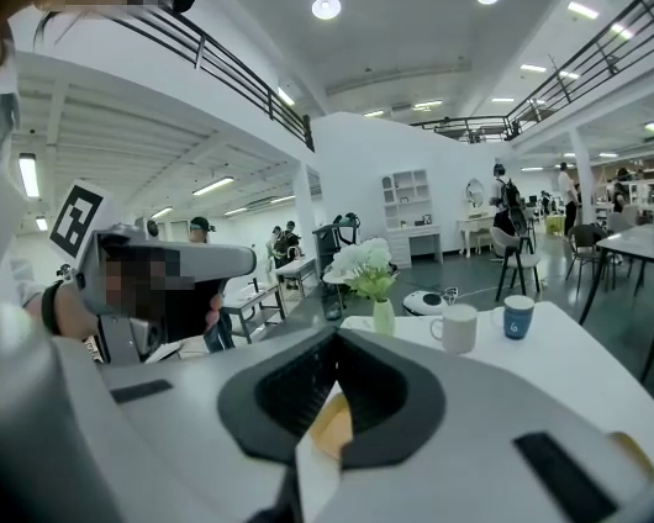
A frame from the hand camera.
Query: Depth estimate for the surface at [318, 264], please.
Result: 334.7 centimeters
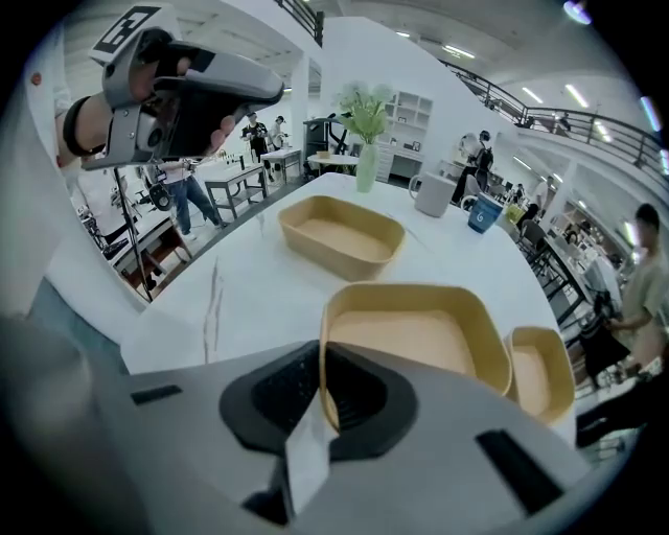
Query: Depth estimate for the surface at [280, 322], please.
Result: 15.2 centimeters
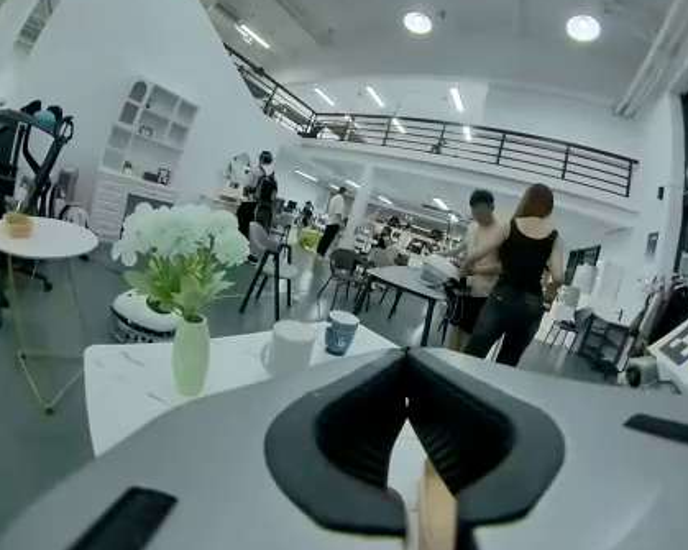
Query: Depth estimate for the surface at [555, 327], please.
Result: 331.7 centimeters
